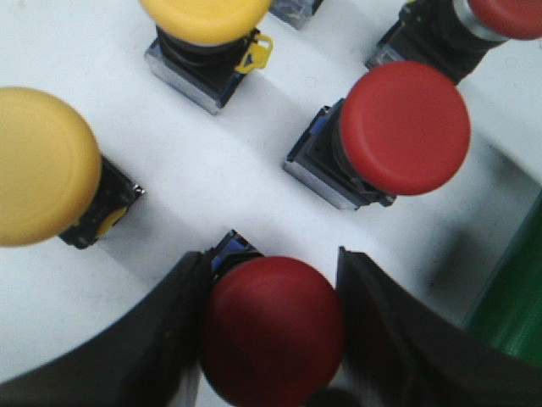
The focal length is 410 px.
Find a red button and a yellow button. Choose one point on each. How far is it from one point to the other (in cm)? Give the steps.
Red button: pixel (405, 125), depth ≈ 11.5 cm
Yellow button: pixel (49, 153), depth ≈ 9.8 cm
Offset in the image plane ≈ 9.0 cm
Depth offset = 11.5 - 9.8 = 1.7 cm
Total distance = √(offset in the image plane² + depth offset²) = √(9.0² + 1.7²) = 9.2 cm
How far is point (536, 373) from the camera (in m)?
0.066
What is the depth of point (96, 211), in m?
0.134
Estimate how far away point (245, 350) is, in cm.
10.0
